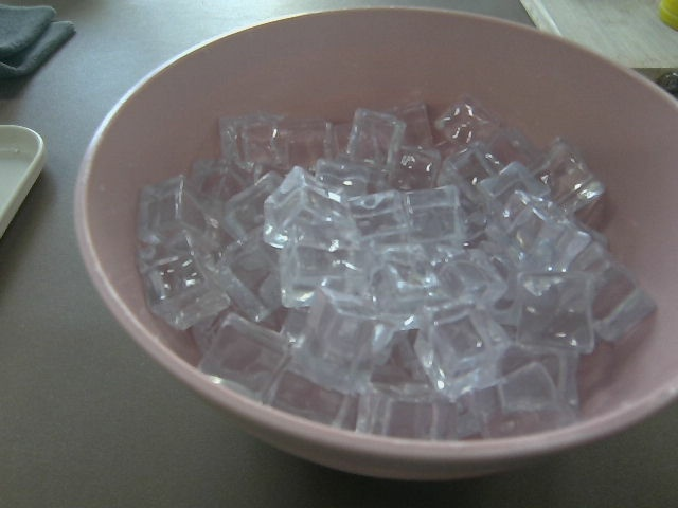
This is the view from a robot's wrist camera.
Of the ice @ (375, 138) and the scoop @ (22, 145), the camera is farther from the scoop.
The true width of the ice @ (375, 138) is 2 cm.
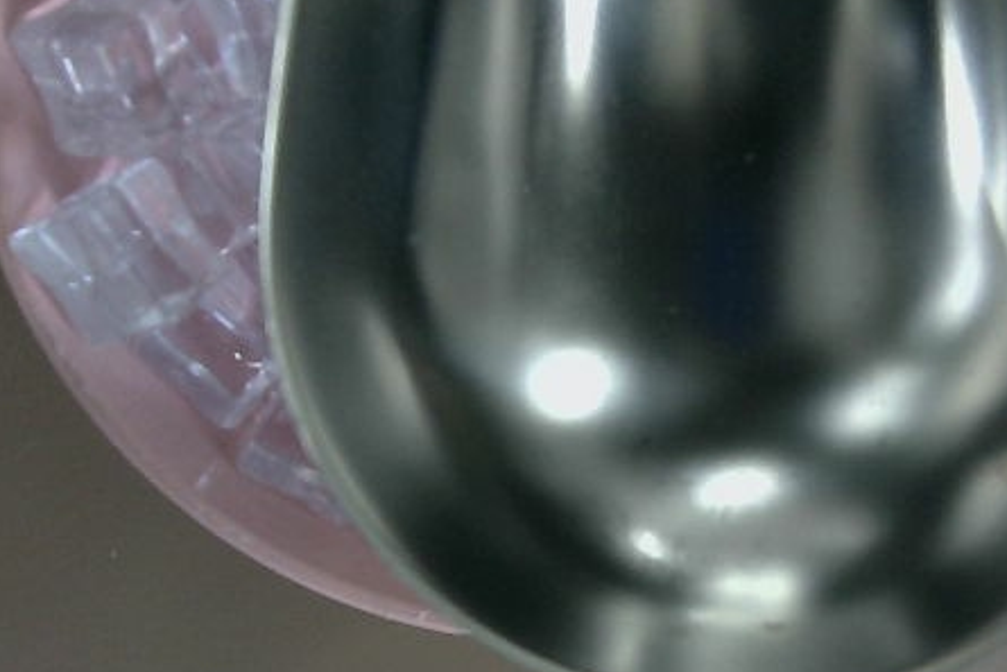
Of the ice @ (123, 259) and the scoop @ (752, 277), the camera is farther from the ice.
